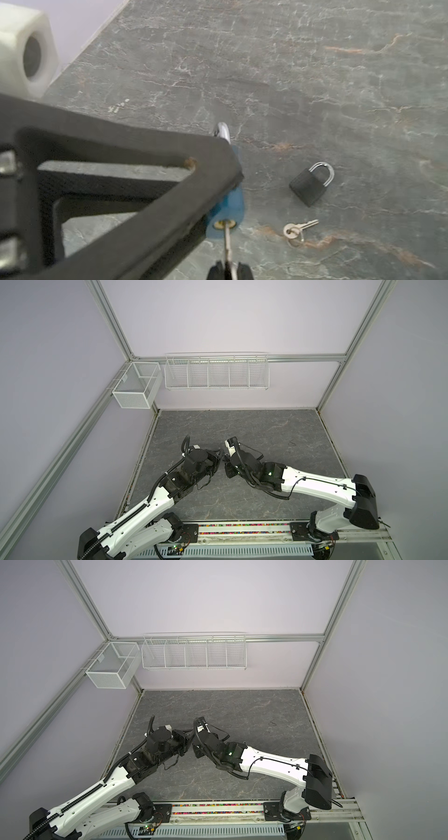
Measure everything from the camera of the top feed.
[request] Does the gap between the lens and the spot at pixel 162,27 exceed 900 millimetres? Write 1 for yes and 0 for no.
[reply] 0
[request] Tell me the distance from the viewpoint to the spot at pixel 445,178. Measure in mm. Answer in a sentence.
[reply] I'd estimate 305 millimetres.
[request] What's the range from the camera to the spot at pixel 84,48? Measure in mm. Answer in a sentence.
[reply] I'd say 526 millimetres.
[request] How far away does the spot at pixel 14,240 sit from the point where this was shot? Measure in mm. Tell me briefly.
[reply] 59 millimetres from the camera.
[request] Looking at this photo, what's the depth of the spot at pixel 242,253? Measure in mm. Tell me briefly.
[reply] Depth: 314 millimetres.
